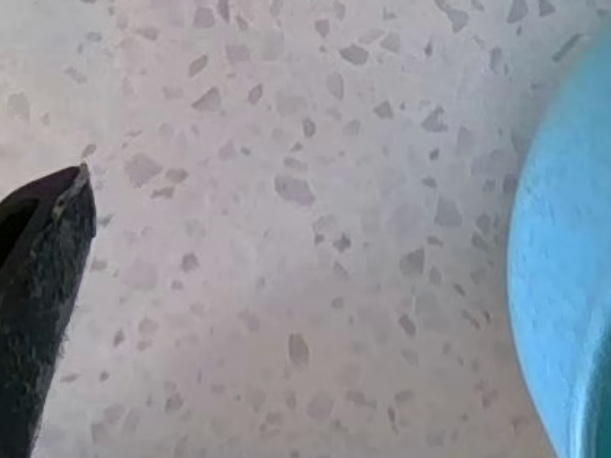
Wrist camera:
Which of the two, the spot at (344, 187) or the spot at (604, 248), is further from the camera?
The spot at (344, 187).
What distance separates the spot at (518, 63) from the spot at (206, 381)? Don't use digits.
Three inches.
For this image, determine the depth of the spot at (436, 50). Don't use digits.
Five inches.
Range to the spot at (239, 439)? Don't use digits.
Six inches.
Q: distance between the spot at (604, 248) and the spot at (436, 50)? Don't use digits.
Two inches.
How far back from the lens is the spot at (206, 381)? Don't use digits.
Six inches.
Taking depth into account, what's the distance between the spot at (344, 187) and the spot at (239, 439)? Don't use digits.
Two inches.
